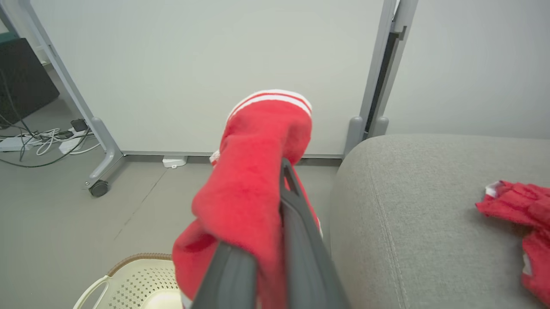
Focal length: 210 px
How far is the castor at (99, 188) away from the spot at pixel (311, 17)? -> Approximately 921 mm
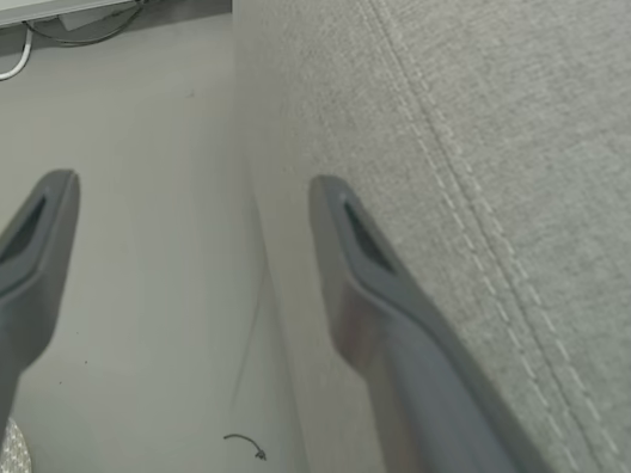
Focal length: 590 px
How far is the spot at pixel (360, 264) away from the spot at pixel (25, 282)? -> Approximately 46 mm
